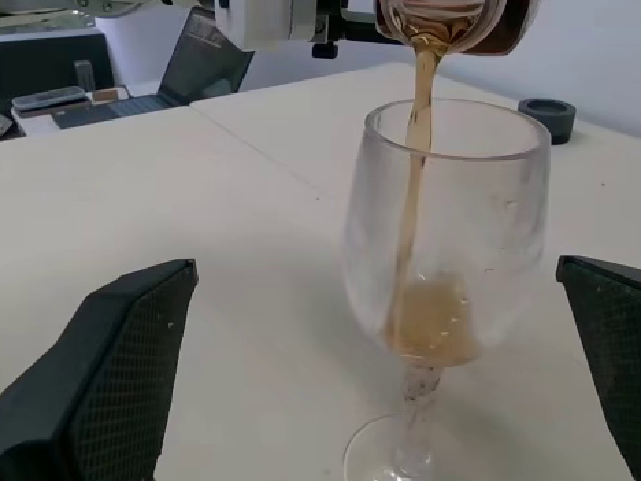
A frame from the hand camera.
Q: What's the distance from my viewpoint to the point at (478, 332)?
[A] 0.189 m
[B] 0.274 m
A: [A]
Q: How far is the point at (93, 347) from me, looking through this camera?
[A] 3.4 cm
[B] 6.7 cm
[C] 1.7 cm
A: [B]
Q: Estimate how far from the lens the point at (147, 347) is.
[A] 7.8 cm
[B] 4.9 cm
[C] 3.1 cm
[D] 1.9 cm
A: [A]
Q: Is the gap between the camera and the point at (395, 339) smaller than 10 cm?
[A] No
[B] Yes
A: [A]
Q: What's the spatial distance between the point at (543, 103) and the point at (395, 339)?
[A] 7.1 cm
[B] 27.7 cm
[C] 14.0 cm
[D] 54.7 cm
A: [D]
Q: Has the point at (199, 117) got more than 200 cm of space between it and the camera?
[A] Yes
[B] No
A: [B]
